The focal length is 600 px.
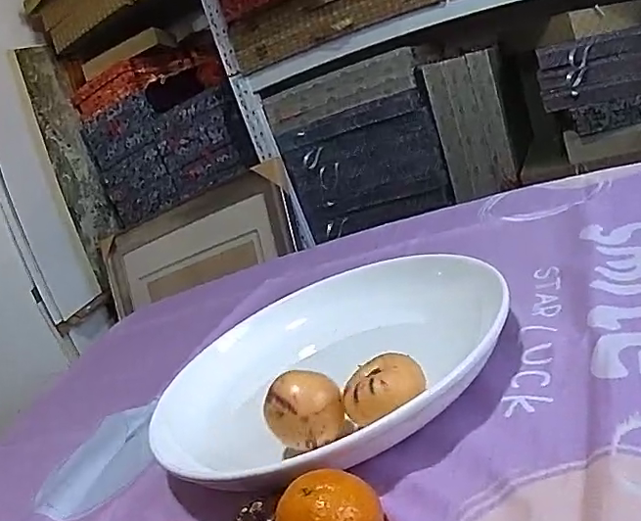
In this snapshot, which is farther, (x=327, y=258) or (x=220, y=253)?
(x=220, y=253)

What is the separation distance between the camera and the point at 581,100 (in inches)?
47.73

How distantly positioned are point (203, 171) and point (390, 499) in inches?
59.70

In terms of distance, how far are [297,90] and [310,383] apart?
49.33 inches

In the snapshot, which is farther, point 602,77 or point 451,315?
point 602,77

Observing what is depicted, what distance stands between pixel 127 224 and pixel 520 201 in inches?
58.06

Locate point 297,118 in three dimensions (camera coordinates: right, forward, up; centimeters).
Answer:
(-6.9, 150.8, 35.8)

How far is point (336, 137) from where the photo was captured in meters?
1.48

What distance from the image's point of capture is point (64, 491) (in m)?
0.45

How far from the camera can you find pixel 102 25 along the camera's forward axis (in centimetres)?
166.4

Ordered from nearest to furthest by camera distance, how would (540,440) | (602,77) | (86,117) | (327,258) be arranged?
(540,440) → (327,258) → (602,77) → (86,117)

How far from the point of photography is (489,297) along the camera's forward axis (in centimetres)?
37.2

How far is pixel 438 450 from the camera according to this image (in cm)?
29.0

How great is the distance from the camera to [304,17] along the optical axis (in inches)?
53.44

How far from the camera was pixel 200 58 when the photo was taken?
6.172 feet

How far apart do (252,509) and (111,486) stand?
197 mm

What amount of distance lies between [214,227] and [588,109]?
37.60 inches

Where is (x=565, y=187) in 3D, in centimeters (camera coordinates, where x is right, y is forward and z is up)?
(27.0, 63.7, 8.8)

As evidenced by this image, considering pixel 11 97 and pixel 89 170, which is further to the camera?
pixel 89 170

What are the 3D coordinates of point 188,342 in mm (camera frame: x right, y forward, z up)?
(-150, 659, -85)

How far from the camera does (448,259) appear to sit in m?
0.44

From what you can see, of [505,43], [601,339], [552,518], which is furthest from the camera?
[505,43]

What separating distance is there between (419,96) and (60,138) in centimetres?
110.2
